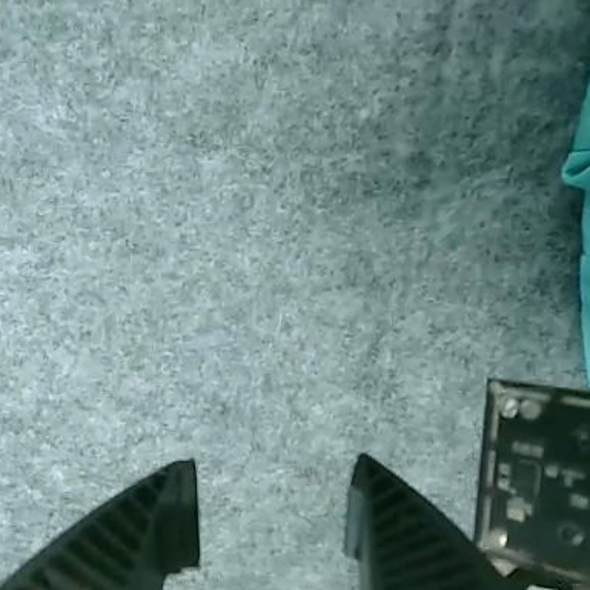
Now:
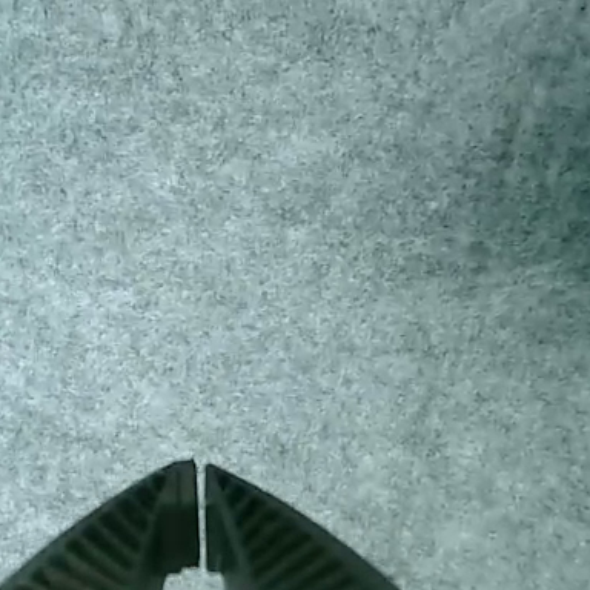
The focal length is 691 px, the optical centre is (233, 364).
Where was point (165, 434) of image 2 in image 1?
[92, 405]
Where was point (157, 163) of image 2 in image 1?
[39, 93]
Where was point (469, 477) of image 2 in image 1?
[429, 417]
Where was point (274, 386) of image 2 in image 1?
[206, 340]
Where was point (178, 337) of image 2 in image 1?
[92, 296]
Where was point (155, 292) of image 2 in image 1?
[59, 247]
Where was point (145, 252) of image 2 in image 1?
[40, 202]
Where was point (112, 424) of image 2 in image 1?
[32, 401]
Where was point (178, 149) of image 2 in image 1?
[62, 74]
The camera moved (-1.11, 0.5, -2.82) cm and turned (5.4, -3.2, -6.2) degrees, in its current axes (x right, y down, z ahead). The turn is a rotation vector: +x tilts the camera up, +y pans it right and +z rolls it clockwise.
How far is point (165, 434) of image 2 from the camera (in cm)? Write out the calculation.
Match in image 1: (92, 405)
Lens distortion: small
Corrected for the turn = (92, 405) rotated by (-5.4, 3.2, 6.2) degrees = (124, 457)
Parallax in x = 124 - 165 = -41 px
Pixels from centre = 124 - 233 = -109 px
Depth = (focal length · move right - pixels from centre · move ahead) / parallax = (691 · (-1.11) - (-109) · (-2.82)) / (-41) = (-767.01 - 307.38) / (-41) = -1074.39 / (-41) = 26.2 cm
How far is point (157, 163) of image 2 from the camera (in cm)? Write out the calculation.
Match in image 1: (39, 93)
Lens distortion: small
Corrected for the turn = (39, 93) rotated by (-5.4, 3.2, 6.2) degrees = (111, 152)
Parallax in x = 111 - 157 = -46 px
Pixels from centre = 111 - 233 = -122 px
Depth = (focal length · move right - pixels from centre · move ahead) / parallax = (691 · (-1.11) - (-122) · (-2.82)) / (-46) = (-767.01 - 344.04) / (-46) = -1111.05 / (-46) = 24.2 cm
